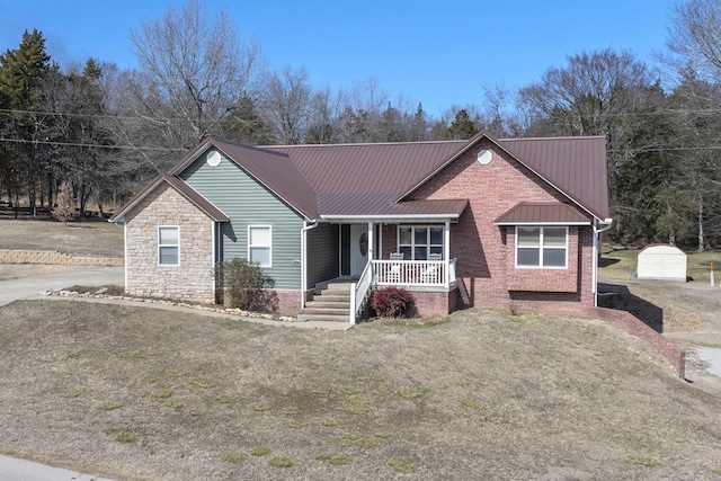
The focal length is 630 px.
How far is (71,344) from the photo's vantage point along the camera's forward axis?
1390cm

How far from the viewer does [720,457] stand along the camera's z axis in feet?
30.5

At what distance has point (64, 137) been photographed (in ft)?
168

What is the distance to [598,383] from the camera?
1307cm

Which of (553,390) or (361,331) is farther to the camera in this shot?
(361,331)

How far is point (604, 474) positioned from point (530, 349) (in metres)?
6.94

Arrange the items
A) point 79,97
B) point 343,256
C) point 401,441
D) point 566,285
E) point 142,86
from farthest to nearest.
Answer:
point 79,97 > point 142,86 > point 343,256 > point 566,285 > point 401,441

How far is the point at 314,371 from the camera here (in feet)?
40.6

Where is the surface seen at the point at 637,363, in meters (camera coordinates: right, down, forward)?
(6.62, 2.94, 15.00)

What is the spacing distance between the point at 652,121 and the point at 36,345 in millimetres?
48139

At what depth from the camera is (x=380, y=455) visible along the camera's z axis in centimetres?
846

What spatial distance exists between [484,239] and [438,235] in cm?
150

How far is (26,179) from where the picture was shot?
56.2 meters

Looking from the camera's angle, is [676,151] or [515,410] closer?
[515,410]

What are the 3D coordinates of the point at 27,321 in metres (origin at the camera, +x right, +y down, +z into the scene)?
(-8.26, 2.01, 15.56)

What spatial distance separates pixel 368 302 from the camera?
19000mm

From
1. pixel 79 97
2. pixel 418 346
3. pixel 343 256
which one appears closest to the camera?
pixel 418 346

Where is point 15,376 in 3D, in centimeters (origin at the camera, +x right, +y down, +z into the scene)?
(-657, 259, 1193)

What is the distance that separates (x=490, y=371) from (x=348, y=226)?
33.4ft

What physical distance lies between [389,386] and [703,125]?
4209cm

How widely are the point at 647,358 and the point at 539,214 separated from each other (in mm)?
5250

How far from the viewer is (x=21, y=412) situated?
9.89 meters

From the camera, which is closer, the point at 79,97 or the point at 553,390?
the point at 553,390
